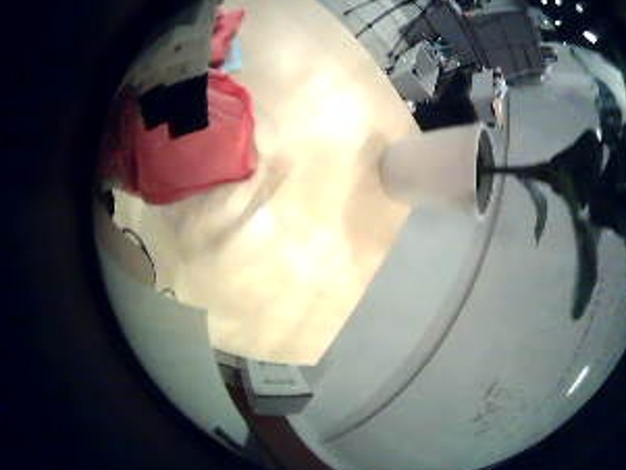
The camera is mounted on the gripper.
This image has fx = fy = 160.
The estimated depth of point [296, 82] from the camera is 20.5 centimetres.
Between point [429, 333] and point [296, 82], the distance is 95.5 centimetres.
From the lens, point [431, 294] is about 57.3 centimetres away.
